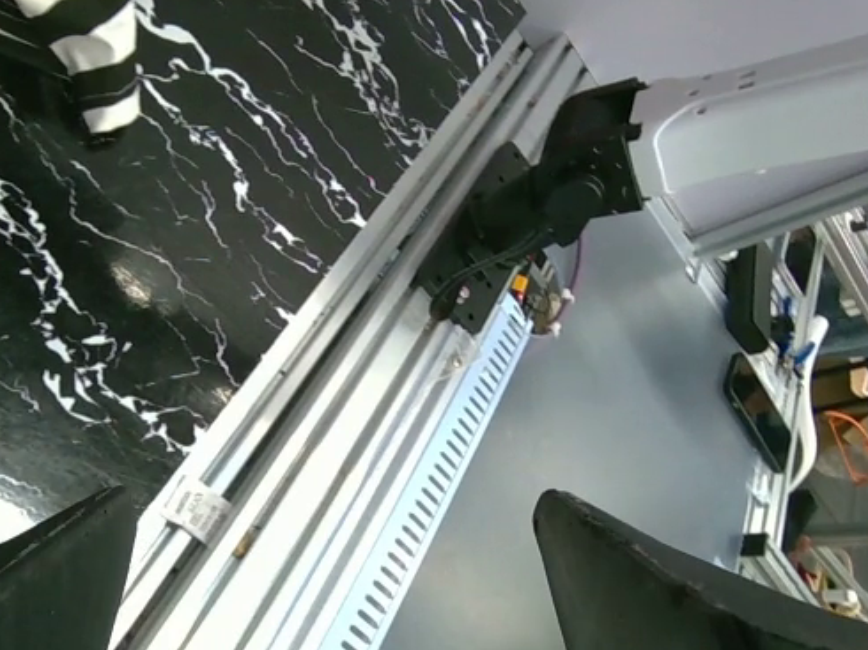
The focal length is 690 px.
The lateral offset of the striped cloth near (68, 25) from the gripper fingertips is 14.2cm left.
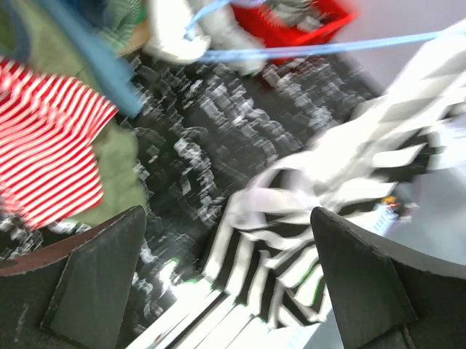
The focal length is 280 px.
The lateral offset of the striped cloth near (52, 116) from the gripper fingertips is 21.1cm left.
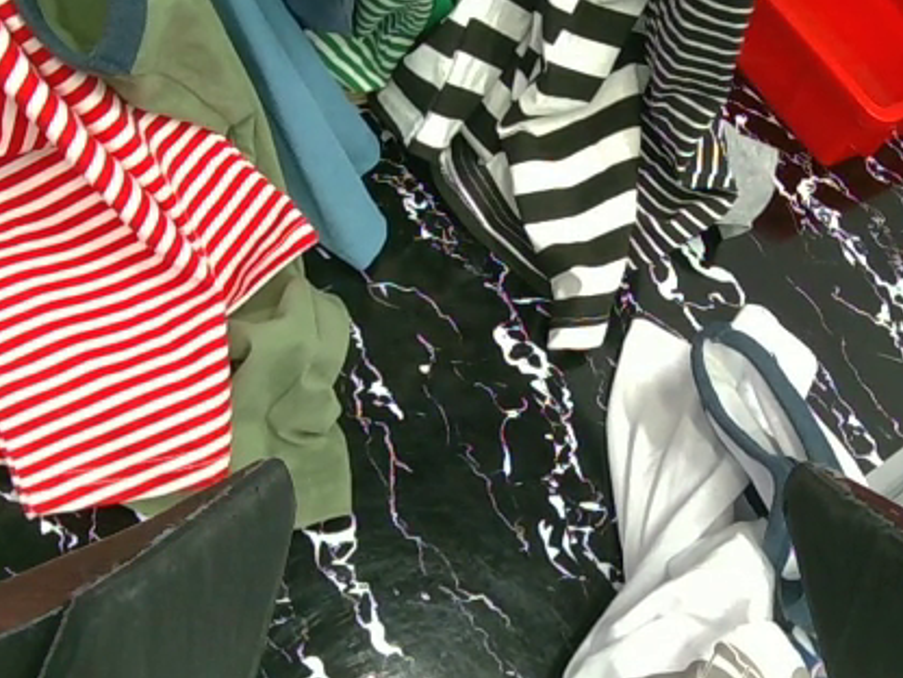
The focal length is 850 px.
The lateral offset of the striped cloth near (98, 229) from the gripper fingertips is 20.8cm left.
